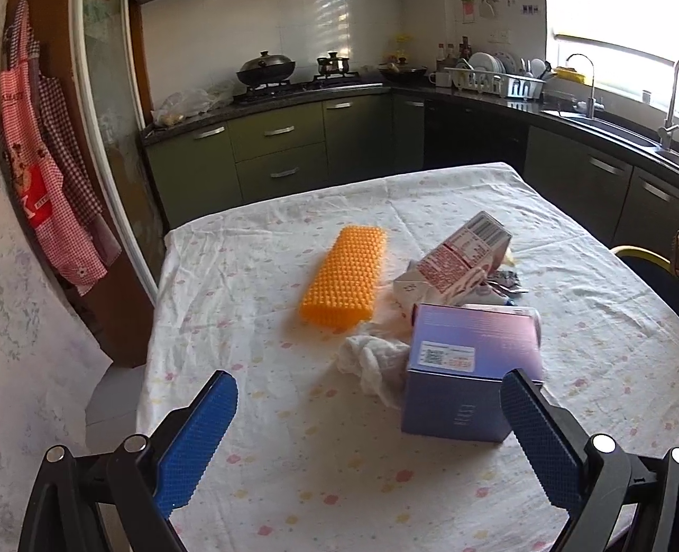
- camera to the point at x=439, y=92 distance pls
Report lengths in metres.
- Approximately 1.226 meters
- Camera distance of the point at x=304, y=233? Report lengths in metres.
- Approximately 0.442 meters
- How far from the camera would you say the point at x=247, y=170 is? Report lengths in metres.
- Approximately 1.473 meters
